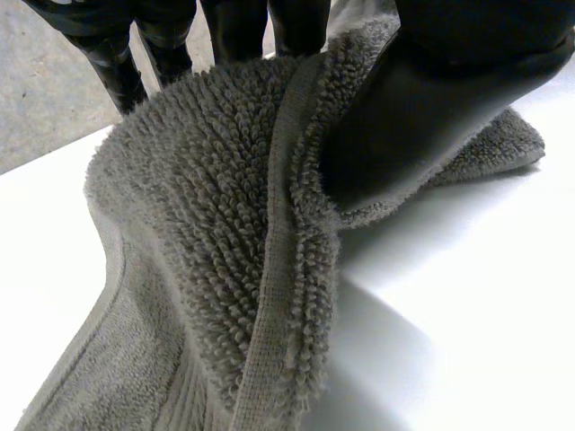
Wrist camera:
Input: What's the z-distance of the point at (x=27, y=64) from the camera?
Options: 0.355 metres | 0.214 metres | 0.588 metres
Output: 0.588 metres
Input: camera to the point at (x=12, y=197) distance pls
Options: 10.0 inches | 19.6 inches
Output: 19.6 inches
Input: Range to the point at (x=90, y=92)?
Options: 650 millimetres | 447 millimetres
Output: 650 millimetres
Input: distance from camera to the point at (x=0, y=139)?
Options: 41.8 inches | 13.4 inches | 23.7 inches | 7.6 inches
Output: 23.7 inches
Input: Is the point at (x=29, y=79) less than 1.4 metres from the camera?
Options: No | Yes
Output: Yes
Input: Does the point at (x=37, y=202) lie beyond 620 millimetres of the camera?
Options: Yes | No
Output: No
